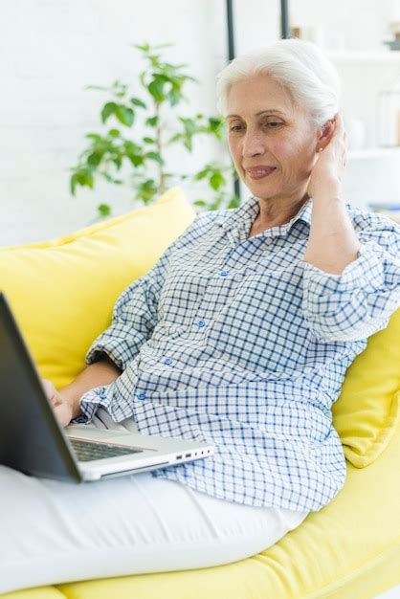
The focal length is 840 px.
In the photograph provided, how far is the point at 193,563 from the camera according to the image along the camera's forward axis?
120 centimetres

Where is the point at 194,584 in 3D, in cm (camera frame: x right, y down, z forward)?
(-1, 40, 117)

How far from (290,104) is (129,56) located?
1.75 metres

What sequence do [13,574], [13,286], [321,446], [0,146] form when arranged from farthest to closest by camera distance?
[0,146] → [13,286] → [321,446] → [13,574]

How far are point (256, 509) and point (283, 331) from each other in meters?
0.32

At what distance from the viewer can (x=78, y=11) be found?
9.91 feet

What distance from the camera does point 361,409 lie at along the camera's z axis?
59.6 inches

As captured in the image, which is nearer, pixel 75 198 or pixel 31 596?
pixel 31 596

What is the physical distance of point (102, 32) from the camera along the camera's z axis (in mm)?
3086

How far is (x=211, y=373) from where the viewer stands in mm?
1423

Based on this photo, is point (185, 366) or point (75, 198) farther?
point (75, 198)

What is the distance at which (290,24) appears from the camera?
3.51 metres

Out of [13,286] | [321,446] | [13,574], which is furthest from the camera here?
[13,286]

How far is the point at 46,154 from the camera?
3012 millimetres

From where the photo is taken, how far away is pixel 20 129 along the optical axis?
295 centimetres

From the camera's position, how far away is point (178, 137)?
9.60ft

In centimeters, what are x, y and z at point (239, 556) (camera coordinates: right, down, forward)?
(6, 37, 123)

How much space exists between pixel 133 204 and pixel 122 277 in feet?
4.94

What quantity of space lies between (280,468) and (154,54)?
7.44 ft

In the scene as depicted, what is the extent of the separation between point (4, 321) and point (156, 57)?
6.74 ft

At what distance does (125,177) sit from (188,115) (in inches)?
15.7

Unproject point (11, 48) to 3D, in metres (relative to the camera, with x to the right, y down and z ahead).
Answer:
(-0.65, -0.86, 2.89)

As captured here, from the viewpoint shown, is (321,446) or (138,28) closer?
(321,446)
